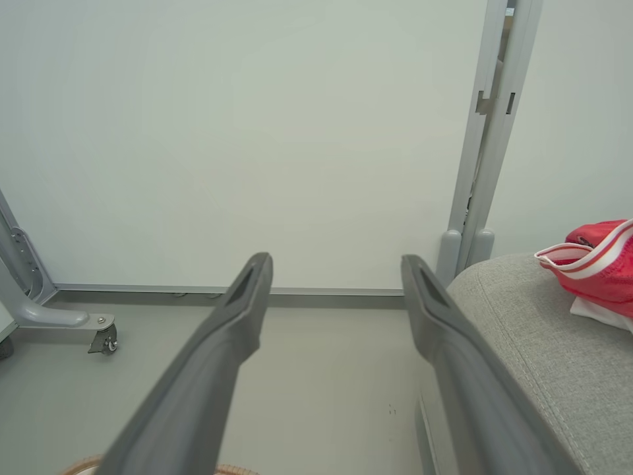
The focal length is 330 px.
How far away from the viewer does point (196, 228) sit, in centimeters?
about 71.5 centimeters
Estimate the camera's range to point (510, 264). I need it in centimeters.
about 37.8 centimeters
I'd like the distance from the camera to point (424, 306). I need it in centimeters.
about 8.3 centimeters
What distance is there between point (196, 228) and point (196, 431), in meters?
about 0.701 meters
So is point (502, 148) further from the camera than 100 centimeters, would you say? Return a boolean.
false
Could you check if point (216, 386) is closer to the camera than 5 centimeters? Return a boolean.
false
